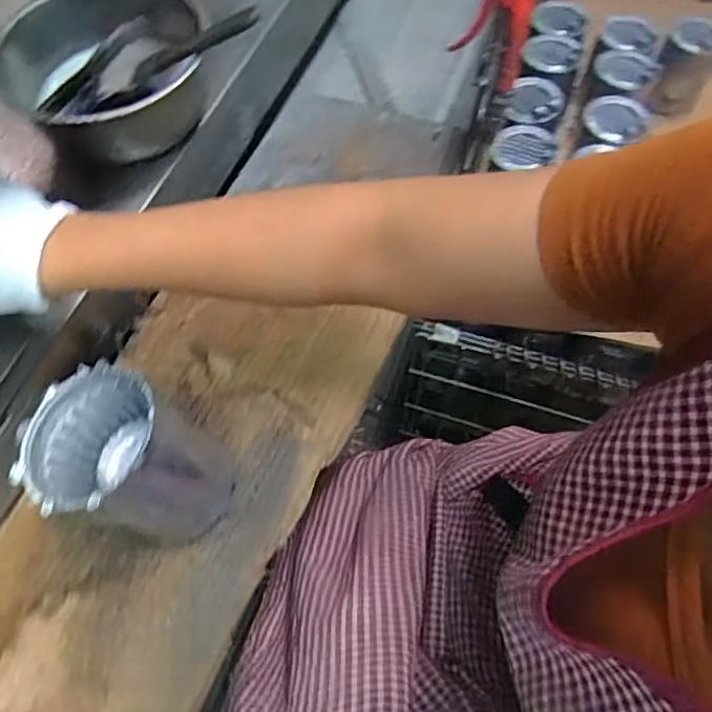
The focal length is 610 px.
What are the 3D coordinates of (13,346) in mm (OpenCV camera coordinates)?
(-250, -7, 449)

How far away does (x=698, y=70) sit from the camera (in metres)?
0.913

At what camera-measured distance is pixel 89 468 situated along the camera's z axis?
42.4cm

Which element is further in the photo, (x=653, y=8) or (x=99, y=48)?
(x=653, y=8)

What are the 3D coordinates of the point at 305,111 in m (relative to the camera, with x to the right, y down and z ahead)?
(-0.056, -0.270, 0.680)

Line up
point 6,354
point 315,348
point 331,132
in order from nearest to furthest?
point 6,354
point 315,348
point 331,132

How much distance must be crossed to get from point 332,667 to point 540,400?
586mm

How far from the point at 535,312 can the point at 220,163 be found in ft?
1.442

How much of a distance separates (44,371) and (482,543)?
403 mm

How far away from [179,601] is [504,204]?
0.352 metres

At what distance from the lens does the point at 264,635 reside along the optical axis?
555 mm

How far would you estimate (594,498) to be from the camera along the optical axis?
1.045ft

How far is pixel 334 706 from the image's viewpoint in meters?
0.397

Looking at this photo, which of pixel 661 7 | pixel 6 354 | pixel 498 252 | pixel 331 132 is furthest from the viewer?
pixel 661 7

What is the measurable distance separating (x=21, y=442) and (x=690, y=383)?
0.379 metres

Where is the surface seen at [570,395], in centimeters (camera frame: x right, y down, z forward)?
(31.3, 5.7, 89.8)

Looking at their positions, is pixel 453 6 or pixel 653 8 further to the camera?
pixel 653 8

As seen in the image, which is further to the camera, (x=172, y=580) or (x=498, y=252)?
(x=172, y=580)

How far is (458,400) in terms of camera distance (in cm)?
101.7

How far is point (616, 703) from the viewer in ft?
0.859

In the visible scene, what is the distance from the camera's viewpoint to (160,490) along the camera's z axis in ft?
1.353

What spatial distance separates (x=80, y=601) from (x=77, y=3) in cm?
51.9

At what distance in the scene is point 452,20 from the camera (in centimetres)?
81.9
